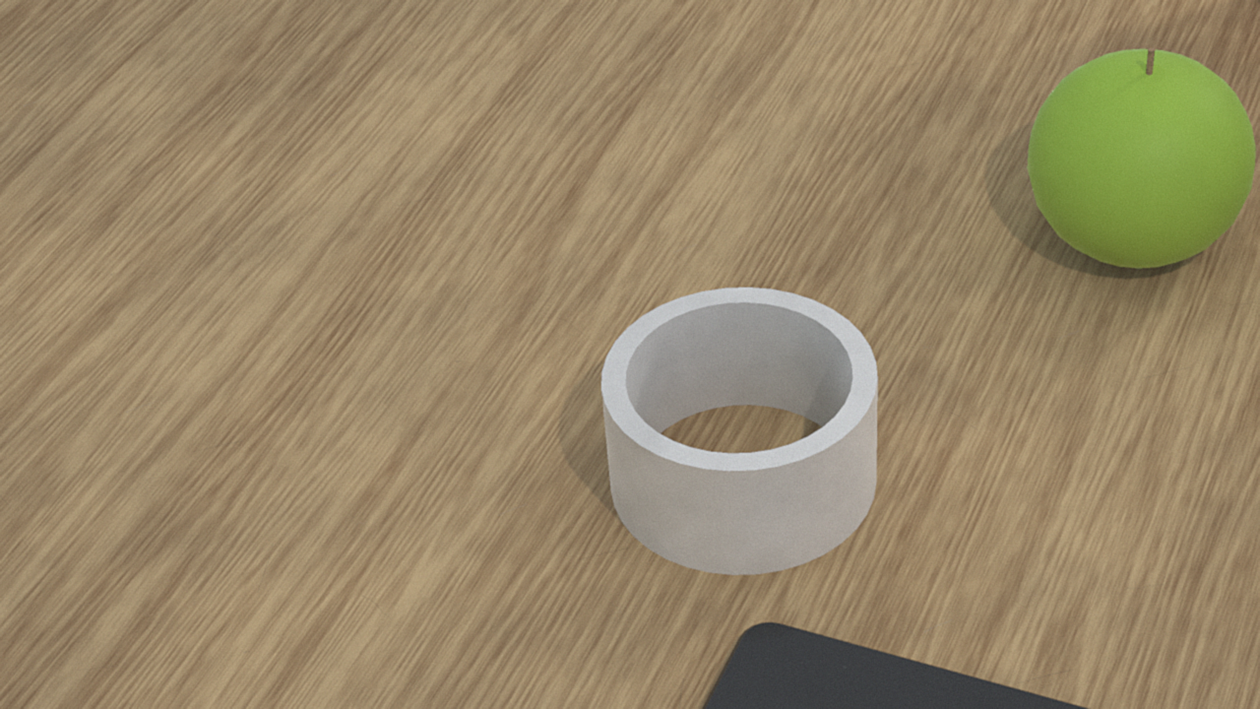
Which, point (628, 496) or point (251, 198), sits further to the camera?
point (251, 198)

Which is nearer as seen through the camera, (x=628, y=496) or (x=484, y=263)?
(x=628, y=496)

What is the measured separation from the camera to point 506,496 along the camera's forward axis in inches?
32.01

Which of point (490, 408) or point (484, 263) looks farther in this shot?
point (484, 263)

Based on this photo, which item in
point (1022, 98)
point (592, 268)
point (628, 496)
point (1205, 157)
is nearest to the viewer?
point (628, 496)

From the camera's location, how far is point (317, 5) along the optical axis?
1062 mm

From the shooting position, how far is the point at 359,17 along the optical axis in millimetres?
1052

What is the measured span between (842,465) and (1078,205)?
157mm

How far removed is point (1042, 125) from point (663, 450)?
21.2 centimetres

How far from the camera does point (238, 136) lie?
3.240 feet

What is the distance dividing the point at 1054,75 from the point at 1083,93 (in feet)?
0.444

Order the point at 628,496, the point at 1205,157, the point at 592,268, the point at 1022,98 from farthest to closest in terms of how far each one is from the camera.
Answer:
the point at 1022,98
the point at 592,268
the point at 1205,157
the point at 628,496

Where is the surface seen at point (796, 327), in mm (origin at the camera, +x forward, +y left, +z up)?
(809, -58, 9)

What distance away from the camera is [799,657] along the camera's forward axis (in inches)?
29.07

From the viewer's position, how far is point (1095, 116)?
2.765 feet

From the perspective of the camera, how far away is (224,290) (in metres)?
0.909

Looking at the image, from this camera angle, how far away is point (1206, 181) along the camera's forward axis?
2.746ft

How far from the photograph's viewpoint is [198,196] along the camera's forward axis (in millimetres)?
957

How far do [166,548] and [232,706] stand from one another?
0.259 ft

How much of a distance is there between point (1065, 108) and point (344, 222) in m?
0.289

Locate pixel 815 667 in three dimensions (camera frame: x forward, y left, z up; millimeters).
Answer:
(735, -58, -98)

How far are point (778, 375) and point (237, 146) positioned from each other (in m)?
0.283

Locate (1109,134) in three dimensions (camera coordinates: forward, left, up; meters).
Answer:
(0.838, -0.172, 0.079)
